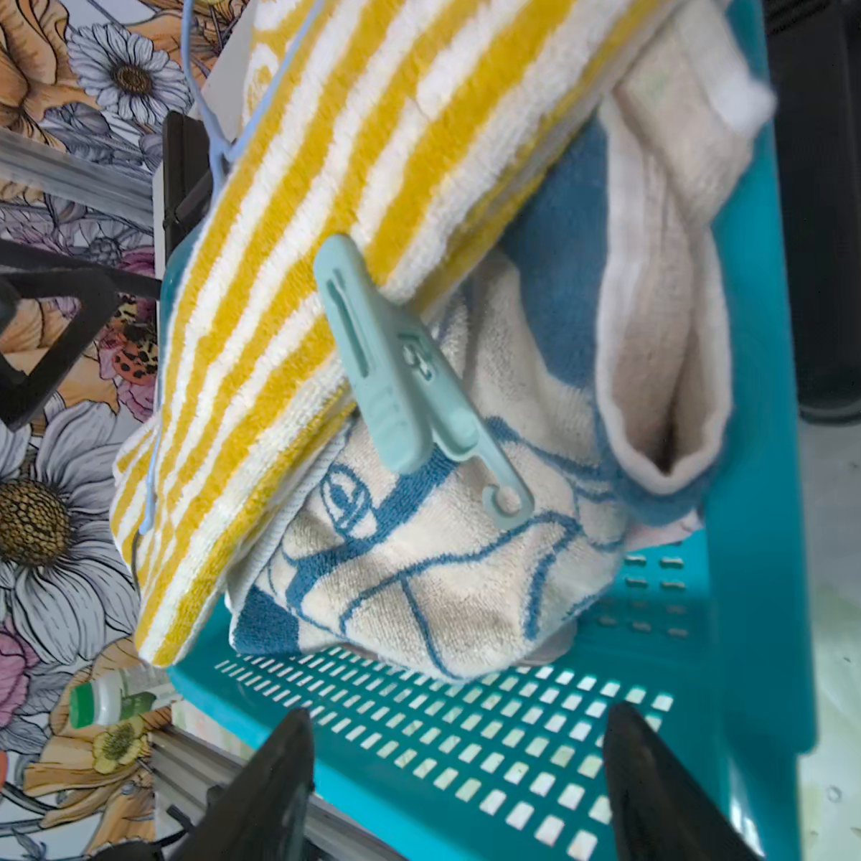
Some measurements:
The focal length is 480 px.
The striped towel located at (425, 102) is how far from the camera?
9.5 centimetres.
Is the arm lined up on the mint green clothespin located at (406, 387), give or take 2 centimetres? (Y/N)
N.
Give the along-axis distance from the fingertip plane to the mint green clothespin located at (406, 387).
3.6 centimetres.
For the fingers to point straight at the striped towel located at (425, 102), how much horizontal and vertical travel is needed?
0.8 centimetres left, 10.3 centimetres up.
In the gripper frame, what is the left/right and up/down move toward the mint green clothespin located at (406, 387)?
1.2 centimetres left, 5.3 centimetres up.
